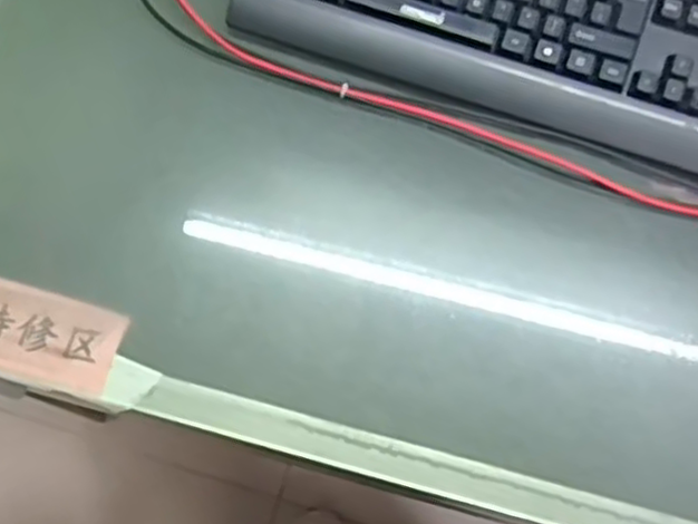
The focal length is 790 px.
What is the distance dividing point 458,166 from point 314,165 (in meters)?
0.106

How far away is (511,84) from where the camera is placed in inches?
23.43

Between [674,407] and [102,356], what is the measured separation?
40.4 centimetres

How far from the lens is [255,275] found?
1.836 ft

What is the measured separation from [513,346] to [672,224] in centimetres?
15.2

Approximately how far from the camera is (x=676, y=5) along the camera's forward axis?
23.50 inches

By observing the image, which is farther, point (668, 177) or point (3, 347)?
point (668, 177)

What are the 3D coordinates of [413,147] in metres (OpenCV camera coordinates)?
(0.045, -0.082, 0.595)

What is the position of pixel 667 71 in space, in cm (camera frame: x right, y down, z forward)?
(22.2, -13.2, 59.2)

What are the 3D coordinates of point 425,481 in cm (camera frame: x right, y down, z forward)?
(5.1, 15.1, 53.2)

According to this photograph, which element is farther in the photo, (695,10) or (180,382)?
(695,10)

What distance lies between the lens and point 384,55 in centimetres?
60.3

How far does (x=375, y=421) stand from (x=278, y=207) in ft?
0.570

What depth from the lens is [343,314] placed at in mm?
554

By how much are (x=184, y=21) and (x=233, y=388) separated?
0.282m

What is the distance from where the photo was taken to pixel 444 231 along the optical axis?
0.601 metres

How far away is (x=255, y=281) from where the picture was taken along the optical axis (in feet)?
1.834

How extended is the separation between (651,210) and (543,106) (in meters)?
0.108

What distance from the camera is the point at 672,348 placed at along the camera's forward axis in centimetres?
56.8

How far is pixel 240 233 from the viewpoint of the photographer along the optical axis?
57.6 cm
